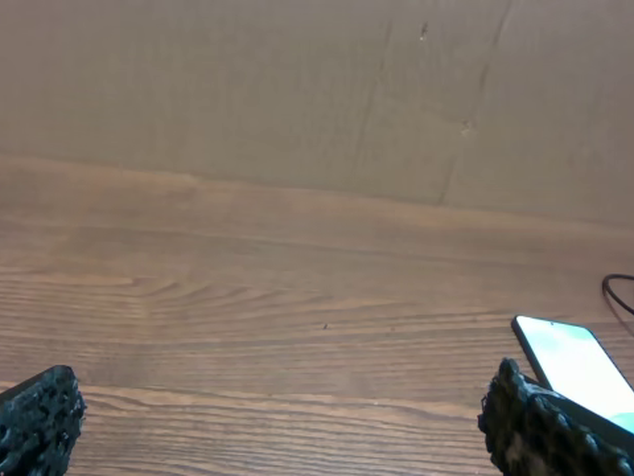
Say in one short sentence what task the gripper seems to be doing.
The gripper is open above the table with nothing between its fingers, so the task isn't clear, though it may be about to reach for something.
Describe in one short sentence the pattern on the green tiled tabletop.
The tabletop isn't green or tiled; it is brown with a wood-grain pattern.
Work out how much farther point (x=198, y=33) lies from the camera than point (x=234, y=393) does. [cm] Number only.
22.4
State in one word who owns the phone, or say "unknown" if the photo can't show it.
Unknown
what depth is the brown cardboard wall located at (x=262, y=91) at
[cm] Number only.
56.3
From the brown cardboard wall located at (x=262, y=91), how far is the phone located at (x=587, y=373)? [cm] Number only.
46.9
